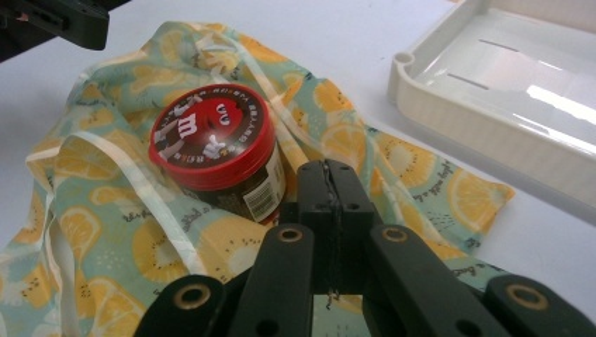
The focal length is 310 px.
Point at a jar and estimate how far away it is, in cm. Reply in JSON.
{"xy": [214, 149], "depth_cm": 14.9}
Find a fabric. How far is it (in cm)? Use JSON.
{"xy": [117, 235], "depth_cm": 16.5}
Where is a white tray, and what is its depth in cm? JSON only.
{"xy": [494, 80], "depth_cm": 26.0}
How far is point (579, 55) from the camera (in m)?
0.266
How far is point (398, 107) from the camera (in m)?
0.246
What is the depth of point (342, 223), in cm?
7.6
